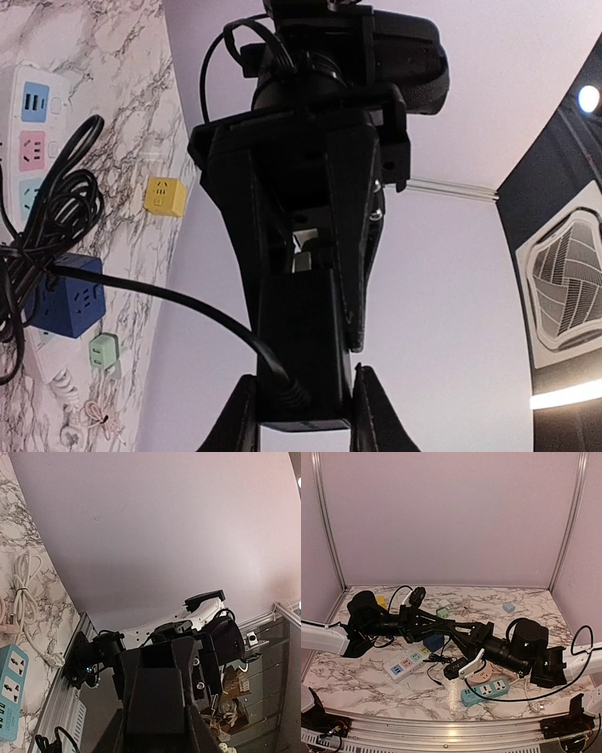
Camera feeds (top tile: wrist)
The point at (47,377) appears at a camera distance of 23.8 cm.
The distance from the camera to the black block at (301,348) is 8.8 cm.
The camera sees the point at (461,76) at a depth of 61.6 cm.
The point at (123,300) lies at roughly 47.9 cm from the camera.
